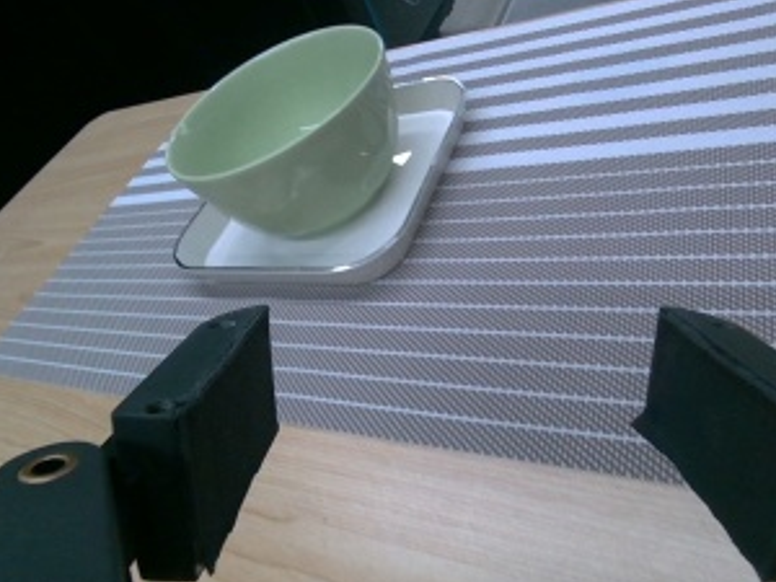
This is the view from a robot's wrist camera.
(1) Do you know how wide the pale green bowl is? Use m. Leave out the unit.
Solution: 0.102
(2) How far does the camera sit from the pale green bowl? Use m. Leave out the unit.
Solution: 0.241
